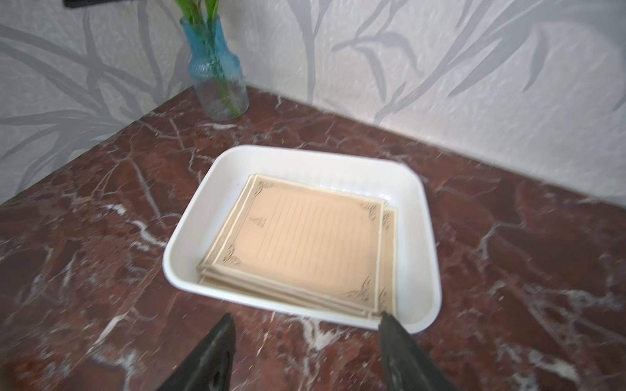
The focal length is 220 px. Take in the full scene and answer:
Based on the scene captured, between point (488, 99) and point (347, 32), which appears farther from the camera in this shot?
point (347, 32)

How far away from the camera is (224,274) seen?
346 millimetres

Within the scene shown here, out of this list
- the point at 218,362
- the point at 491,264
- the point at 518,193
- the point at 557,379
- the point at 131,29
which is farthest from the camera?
the point at 131,29

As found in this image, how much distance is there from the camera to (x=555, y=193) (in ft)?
1.390

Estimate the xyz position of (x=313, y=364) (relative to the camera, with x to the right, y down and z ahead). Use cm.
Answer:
(1.0, 19.8, 27.9)

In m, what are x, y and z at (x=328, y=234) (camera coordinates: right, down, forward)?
(0.039, 0.061, 0.379)

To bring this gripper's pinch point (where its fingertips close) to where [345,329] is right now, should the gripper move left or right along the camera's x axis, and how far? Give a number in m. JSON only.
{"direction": "right", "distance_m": 0.053}

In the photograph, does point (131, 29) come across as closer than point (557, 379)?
No

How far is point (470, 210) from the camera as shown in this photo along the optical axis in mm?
407

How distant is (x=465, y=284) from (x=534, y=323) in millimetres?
88

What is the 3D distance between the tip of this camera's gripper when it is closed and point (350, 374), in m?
0.241

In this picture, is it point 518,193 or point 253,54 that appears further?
point 253,54

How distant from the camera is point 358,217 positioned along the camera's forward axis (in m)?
0.398

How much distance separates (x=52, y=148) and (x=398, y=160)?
2.618 ft

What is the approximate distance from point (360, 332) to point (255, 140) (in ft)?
1.415

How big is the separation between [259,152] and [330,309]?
0.279 meters

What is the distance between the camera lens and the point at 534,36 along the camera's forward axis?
0.359m

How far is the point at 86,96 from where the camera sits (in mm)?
530

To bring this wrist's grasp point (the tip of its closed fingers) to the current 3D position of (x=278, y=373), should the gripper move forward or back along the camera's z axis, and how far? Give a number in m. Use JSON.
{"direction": "forward", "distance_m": 0.180}

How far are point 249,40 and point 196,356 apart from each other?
0.726 m

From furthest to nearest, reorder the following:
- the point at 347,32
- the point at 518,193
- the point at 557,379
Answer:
1. the point at 347,32
2. the point at 518,193
3. the point at 557,379

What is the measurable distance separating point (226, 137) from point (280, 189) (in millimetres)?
216

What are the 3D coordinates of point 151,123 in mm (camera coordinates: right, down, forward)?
(-412, -183, 587)

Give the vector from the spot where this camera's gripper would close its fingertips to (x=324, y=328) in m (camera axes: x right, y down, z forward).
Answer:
(0.024, 0.117, 0.205)

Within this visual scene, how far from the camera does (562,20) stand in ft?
1.098

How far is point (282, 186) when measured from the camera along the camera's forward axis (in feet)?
1.451

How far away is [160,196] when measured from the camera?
444 mm
